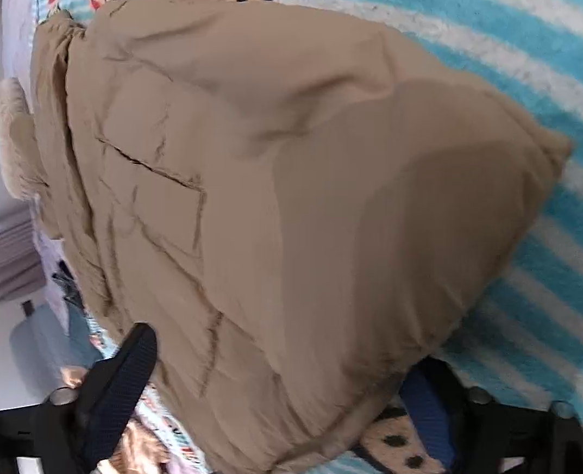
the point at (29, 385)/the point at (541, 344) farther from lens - the point at (29, 385)
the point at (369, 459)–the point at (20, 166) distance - 91.6 centimetres
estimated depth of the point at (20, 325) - 146.0 centimetres
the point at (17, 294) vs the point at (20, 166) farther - the point at (17, 294)
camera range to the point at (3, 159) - 57.6 centimetres
